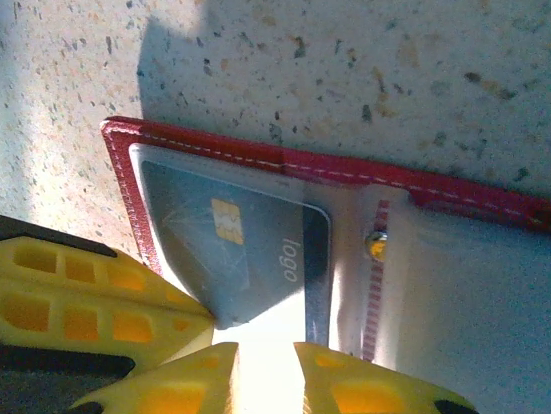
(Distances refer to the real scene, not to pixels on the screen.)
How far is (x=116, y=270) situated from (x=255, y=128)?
0.059 metres

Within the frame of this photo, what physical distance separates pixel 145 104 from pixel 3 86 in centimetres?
8.9

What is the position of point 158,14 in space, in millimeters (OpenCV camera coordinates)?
(-26, -44, 88)

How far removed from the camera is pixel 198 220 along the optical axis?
9.8 centimetres

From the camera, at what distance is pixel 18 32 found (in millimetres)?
127

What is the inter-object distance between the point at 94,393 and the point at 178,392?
0.014 meters

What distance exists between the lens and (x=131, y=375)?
7.9 cm

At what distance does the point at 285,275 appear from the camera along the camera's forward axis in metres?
0.088

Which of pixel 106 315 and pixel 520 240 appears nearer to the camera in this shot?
pixel 520 240

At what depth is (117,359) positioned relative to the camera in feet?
0.263

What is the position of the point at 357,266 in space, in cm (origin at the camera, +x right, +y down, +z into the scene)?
(1.6, 1.2, 7.7)

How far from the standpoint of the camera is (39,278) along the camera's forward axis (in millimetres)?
89

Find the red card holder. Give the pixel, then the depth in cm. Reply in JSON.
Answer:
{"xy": [198, 147], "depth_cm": 9.1}

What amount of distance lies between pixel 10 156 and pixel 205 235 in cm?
13.8

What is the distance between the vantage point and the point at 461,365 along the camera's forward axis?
7.2 cm

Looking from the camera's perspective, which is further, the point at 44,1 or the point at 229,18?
the point at 44,1

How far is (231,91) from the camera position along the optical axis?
0.281 ft

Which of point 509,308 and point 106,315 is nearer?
point 509,308
